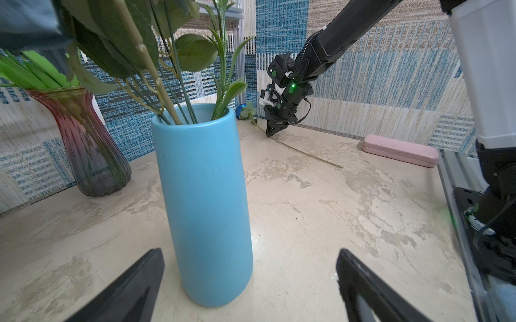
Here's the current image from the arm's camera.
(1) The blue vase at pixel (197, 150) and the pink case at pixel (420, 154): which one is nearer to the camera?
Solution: The blue vase
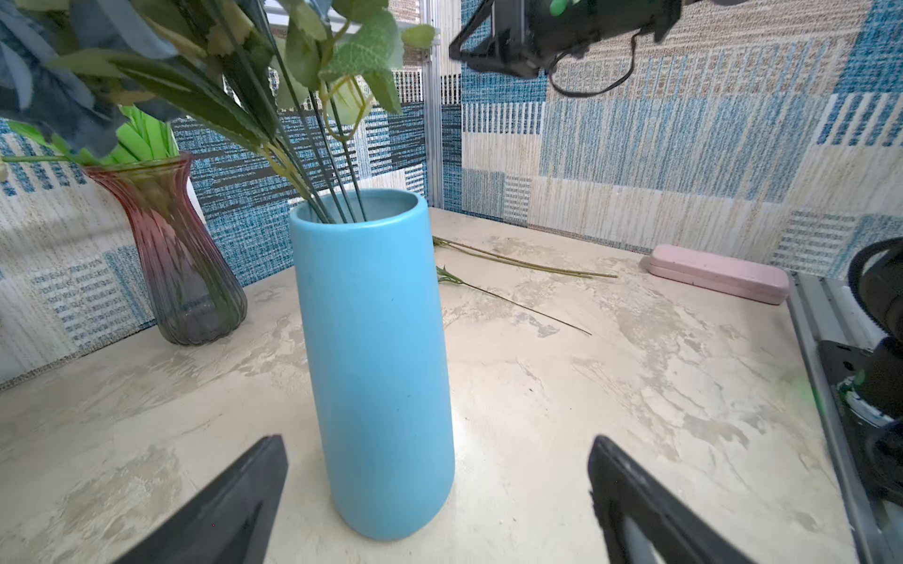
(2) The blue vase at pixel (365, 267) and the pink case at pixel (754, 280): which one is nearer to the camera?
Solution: The blue vase
